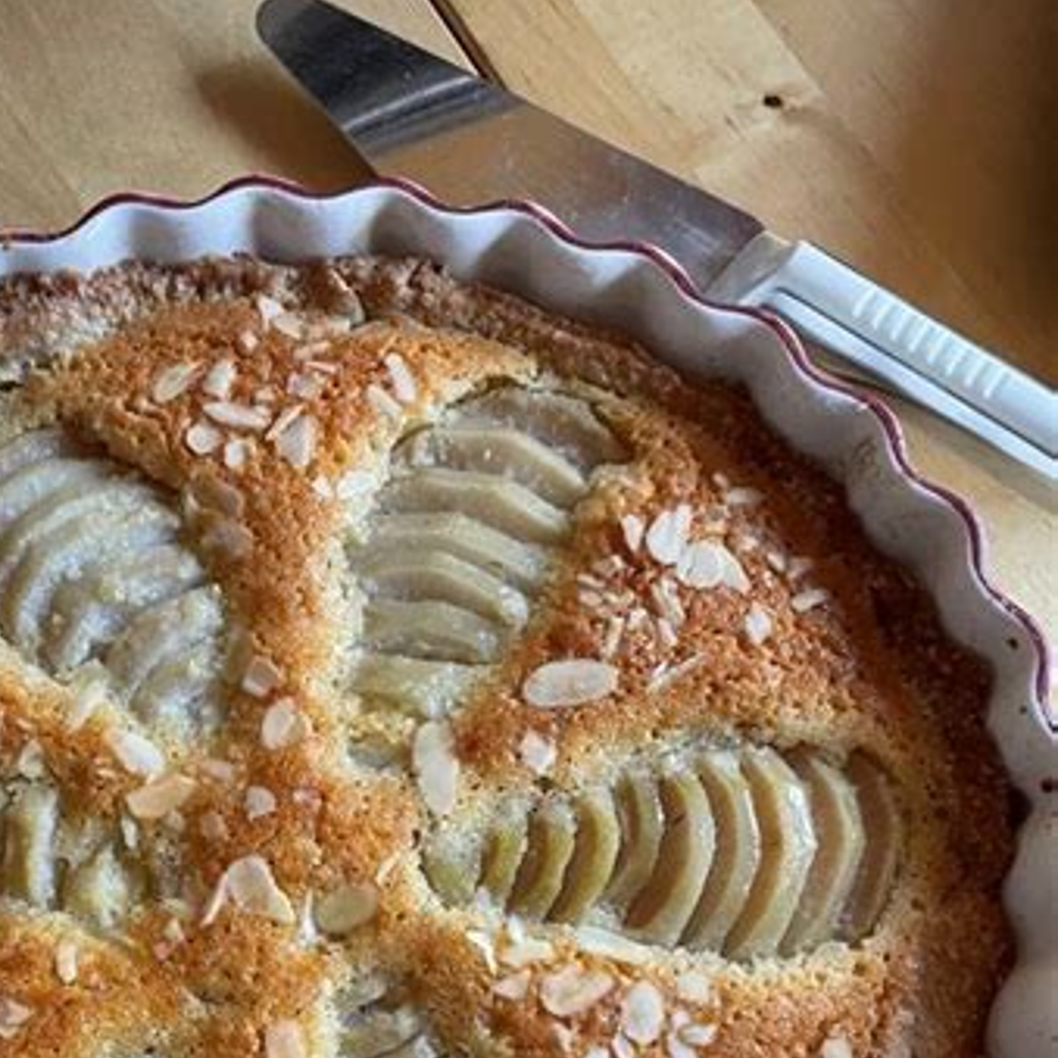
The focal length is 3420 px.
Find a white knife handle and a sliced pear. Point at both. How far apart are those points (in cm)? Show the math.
White knife handle: at (897, 347), depth ≈ 74.9 cm
Sliced pear: at (775, 856), depth ≈ 67.3 cm
Difference in the image plane ≈ 11.8 cm
Depth difference = 74.9 − 67.3 = 7.6 cm
Straight-line distance = √(difference in the image plane² + depth difference²) = √(11.8² + 7.6²) = 14.0 cm
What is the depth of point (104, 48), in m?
0.79
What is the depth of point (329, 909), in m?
0.67
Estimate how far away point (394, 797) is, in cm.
67.3
